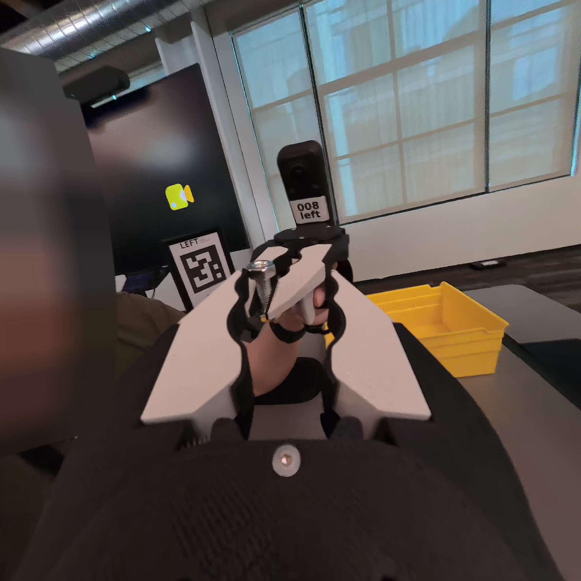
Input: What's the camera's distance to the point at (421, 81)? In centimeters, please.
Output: 233.2 centimeters.
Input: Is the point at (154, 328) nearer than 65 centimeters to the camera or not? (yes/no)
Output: yes
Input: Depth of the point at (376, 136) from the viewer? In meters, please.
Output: It's 2.538 meters away.
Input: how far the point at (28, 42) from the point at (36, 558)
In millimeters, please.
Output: It comes to 3514 millimeters.
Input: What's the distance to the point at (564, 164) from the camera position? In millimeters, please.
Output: I'd estimate 2365 millimeters.
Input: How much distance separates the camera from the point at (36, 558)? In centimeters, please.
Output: Around 4.1 centimeters.
